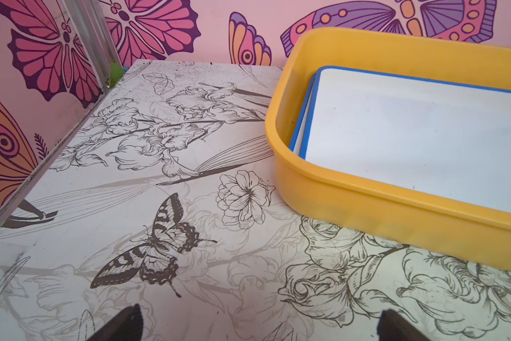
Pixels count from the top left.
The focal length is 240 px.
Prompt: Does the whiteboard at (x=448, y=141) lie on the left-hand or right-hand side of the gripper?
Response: right

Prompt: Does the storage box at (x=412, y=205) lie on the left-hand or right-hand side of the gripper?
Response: right

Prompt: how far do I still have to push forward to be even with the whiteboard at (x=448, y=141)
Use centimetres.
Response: 16 cm

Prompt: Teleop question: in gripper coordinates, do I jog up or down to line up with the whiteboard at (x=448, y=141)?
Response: up

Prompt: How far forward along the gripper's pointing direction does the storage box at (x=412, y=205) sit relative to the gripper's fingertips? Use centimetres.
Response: 6 cm

